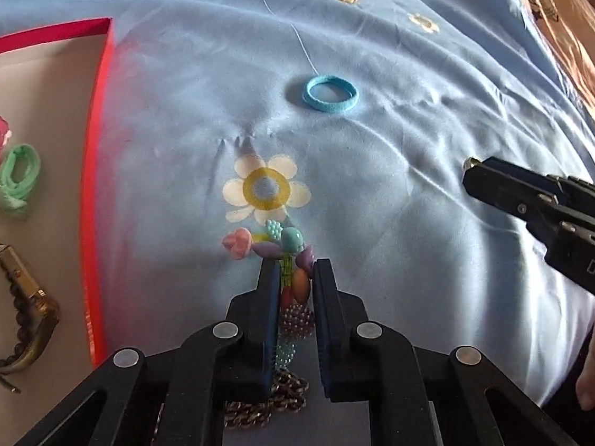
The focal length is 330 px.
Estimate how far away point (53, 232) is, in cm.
12.7
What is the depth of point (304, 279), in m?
0.120
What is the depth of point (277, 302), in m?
0.097
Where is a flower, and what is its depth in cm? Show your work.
Pixel: (264, 187)
Edge pixels: (222, 190), (309, 190)
Size in pixels = 309 − 222 = 87 px
Real size ≈ 4.6 cm
Distance = focal length × real size ÷ size in pixels = 330 × 4.6 ÷ 87 = 17.4 cm
